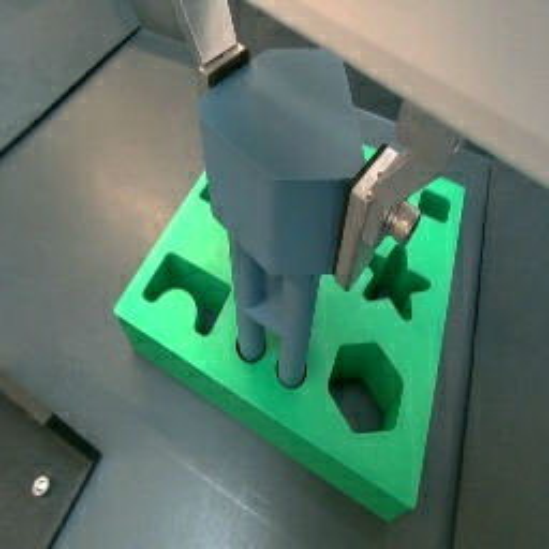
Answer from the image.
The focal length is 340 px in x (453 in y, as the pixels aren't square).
1. Tell me the distance from the camera to the spot at pixel (279,438). Report lengths in millimeters. Format: JSON
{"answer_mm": 238}
2. Checking: how far is the spot at pixel (264,206) from my camera right now (millimeters)? Format: JSON
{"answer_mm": 122}
3. how far apart the spot at pixel (189,258) and the spot at pixel (532,239)
Report lengths in millimeters. Format: JSON
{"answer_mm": 291}
4. Could you tell me how far apart the spot at pixel (58,395) and the spot at pixel (284,200) really are (millimeters)? Format: JSON
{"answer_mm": 258}
5. Give me the range from the camera to the spot at pixel (284,200). Report lengths in millimeters. Format: JSON
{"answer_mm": 118}
6. distance camera the spot at pixel (189,258)
Report lengths in millimeters. Format: JSON
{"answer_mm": 274}
7. Work out how far the spot at pixel (65,346) is from the camera's viewpoint. Report lengths in millimeters. Format: JSON
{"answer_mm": 295}
8. I need the actual distance from the spot at pixel (264,206) to the spot at pixel (65,346), not the on-screen one. Report lengths in millimeters. Format: JSON
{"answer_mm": 258}
